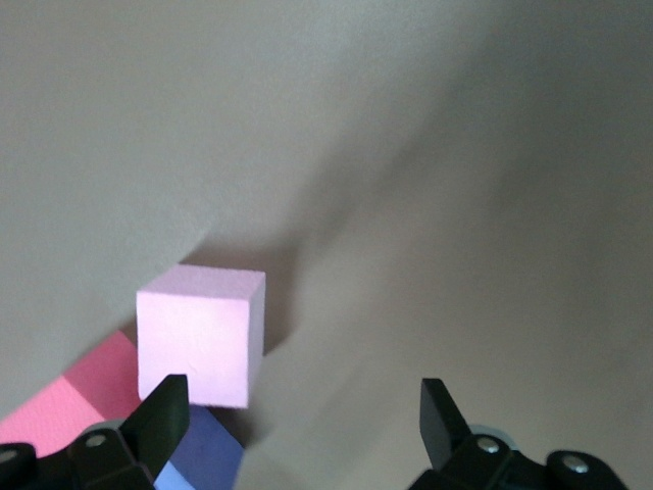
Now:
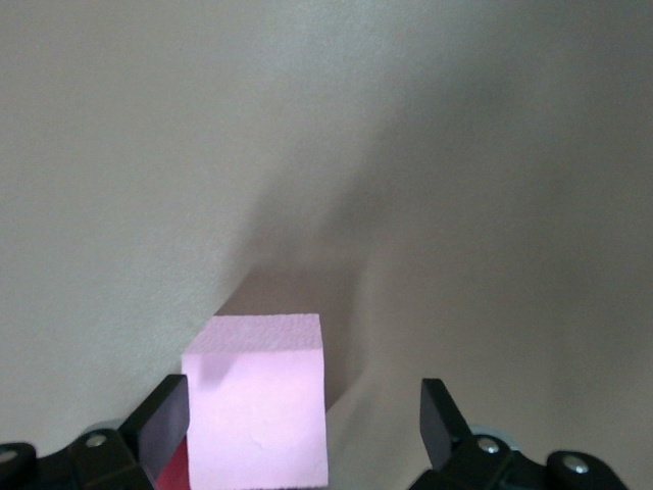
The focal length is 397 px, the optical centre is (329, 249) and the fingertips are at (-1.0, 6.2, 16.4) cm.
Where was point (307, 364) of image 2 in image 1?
[236, 312]
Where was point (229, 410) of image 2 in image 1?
[171, 339]
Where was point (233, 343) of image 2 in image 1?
[181, 287]
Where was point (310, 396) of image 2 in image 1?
[236, 337]
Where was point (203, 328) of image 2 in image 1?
[165, 272]
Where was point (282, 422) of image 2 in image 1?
[213, 353]
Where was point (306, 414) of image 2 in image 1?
[232, 350]
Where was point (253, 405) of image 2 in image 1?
[191, 337]
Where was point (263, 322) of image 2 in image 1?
[216, 273]
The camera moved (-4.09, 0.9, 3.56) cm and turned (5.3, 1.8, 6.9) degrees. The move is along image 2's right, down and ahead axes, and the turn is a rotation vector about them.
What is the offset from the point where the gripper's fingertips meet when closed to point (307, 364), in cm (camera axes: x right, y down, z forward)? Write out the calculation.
Match in image 1: (236, 312)
Lens distortion: small
Corrected for the turn = (236, 312) rotated by (-5.3, -1.8, -6.9) degrees = (231, 363)
Disparity in x = 231 − 307 = -76 px
Pixels from centre = 231 − 329 = -98 px
Depth = (focal length × move right − pixels from centre × move ahead) / disparity = (397 × (-4.09) − (-98) × 3.56) / (-76) = (-1623.73 − (-348.88)) / (-76) = -1274.85 / (-76) = 16.8 cm
Right of the camera = (x − centre x) × depth / focal length = (307 − 329) × 16.8 / 397 = -0.9 cm
Down from the camera = (y − centre y) × depth / focal length = (364 − 249) × 16.8 / 397 = 4.9 cm
Offset = (right, down, depth) − fingertips = (-0.9, 4.9, 16.8) − (-1.0, 6.2, 16.4) = (0.1, -1.3, 0.4) cm
If I closed now, would that point be between the fingertips? maybe
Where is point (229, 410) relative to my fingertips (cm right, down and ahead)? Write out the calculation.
Match in image 1: (171, 339)
Lens distortion: small
Corrected for the turn = (171, 339) rotated by (-5.3, -1.8, -6.9) degrees = (166, 400)
Disparity in x = 166 − 229 = -63 px
Pixels from centre = 166 − 329 = -163 px
Depth = (focal length × move right − pixels from centre × move ahead) / disparity = (397 × (-4.09) − (-163) × 3.56) / (-63) = (-1623.73 − (-580.28)) / (-63) = -1043.45 / (-63) = 16.6 cm
Right of the camera = (x − centre x) × depth / focal length = (229 − 329) × 16.6 / 397 = -4.2 cm
Down from the camera = (y − centre y) × depth / focal length = (410 − 249) × 16.6 / 397 = 6.7 cm
Offset = (right, down, depth) − fingertips = (-4.2, 6.7, 16.6) − (-1.0, 6.2, 16.4) = (-3.2, 0.5, 0.2) cm
If I closed now, would that point be between the fingertips? maybe
